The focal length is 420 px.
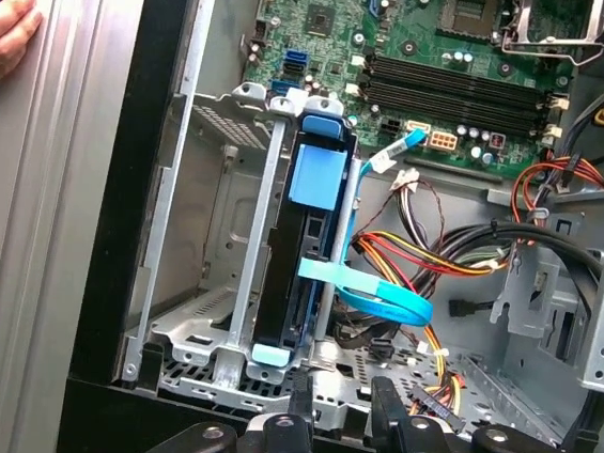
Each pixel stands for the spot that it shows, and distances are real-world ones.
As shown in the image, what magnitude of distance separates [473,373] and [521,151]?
0.561 ft

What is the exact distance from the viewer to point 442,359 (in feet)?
0.840

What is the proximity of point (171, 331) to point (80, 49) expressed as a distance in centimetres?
28.5

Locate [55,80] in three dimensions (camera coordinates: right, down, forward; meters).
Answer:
(-0.209, -0.124, 0.363)

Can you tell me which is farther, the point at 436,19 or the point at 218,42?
the point at 436,19

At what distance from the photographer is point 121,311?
0.180m

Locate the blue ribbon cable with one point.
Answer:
[372,296]

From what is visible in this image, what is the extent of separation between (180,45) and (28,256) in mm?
283

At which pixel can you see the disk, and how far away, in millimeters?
[305,256], 194 millimeters

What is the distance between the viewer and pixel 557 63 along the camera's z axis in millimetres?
314

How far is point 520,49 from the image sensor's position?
31.5cm

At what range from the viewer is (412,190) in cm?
32.0

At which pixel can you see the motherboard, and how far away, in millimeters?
[442,34], 322 millimeters

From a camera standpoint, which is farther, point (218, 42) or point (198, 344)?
point (218, 42)

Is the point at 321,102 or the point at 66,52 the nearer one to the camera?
the point at 321,102

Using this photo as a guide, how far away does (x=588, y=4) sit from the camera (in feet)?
0.993

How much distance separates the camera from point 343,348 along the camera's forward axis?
294 mm

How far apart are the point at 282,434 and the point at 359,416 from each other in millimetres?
95

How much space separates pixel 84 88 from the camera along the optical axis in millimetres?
362

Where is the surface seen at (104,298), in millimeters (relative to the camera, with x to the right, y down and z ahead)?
(-84, 31, 180)
